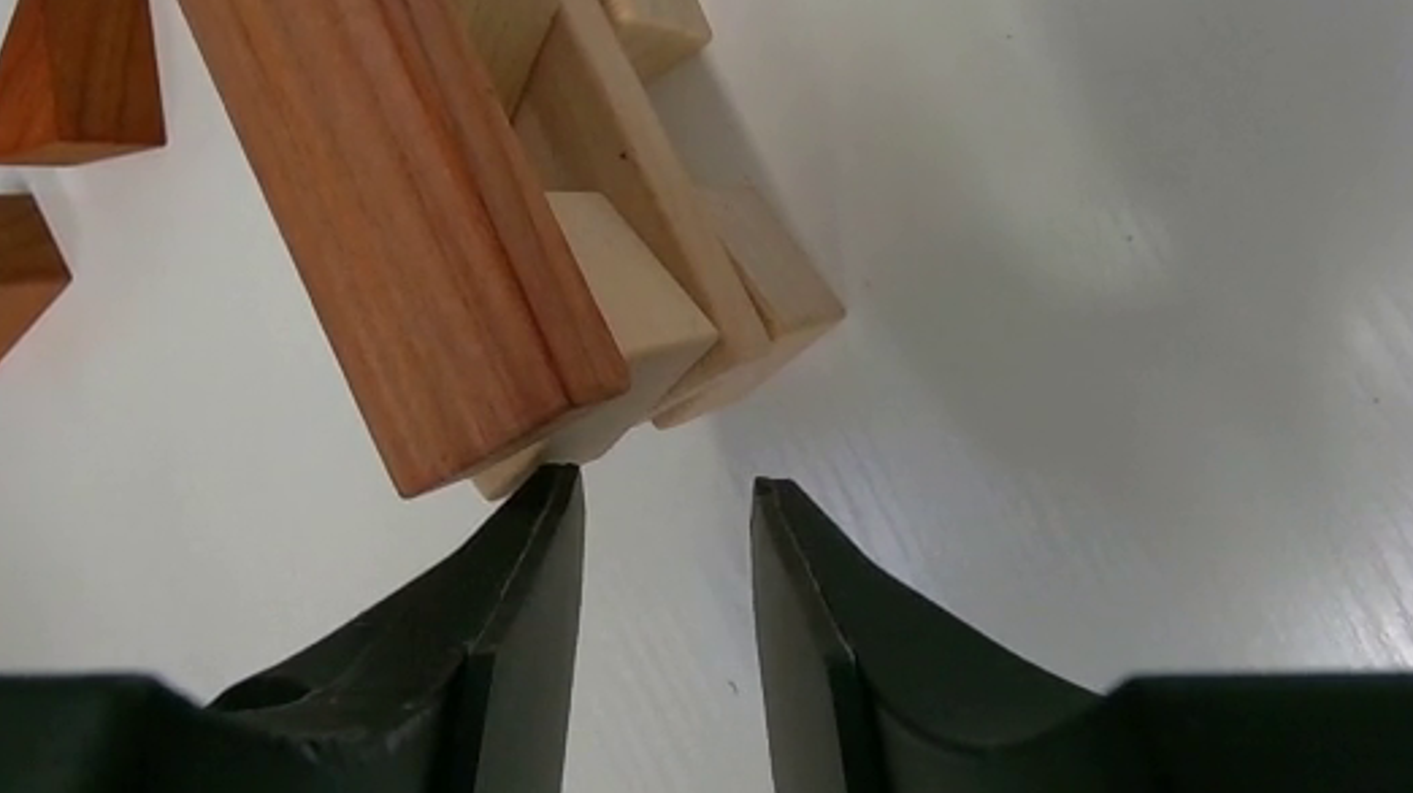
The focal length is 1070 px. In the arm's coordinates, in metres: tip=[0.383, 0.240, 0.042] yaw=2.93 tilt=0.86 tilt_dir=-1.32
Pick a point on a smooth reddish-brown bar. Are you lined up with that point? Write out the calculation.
Smooth reddish-brown bar: at (469, 334)
Where the gripper would land, going straight down: (800, 440)
Gap right in the picture ~ -0.007 m
Gap up in the picture ~ 0.027 m
Picture right, in the arm's axes = (cos(yaw), sin(yaw)) = (cos(2.93), sin(2.93)) = (-0.978, 0.210)
Picture up, in the arm's axes = (-sin(yaw), cos(yaw)) = (-0.210, -0.978)
Move = gap right * picture right + gap up * picture up = -0.007 * (-0.978, 0.210) + 0.027 * (-0.210, -0.978) = (0.001, -0.028) m
Target = tip + move = (0.383, 0.240) + (0.001, -0.028) = (0.384, 0.212) m
Length of the move = sqrt(0.001**2 + (-0.028)**2) = 0.028 m
Lined up (within 0.02 m)? 0.028 >= 0.02, so no
